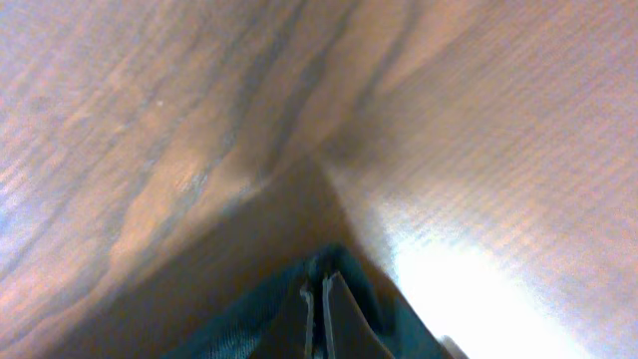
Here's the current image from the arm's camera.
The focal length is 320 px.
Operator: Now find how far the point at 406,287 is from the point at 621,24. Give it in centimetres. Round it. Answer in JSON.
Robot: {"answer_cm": 13}
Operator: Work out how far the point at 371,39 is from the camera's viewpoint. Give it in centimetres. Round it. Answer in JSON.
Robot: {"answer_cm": 13}
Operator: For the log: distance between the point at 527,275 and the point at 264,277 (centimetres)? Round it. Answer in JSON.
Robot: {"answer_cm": 11}
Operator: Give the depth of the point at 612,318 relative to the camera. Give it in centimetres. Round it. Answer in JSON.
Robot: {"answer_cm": 13}
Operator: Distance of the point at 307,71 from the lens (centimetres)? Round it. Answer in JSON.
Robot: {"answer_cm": 14}
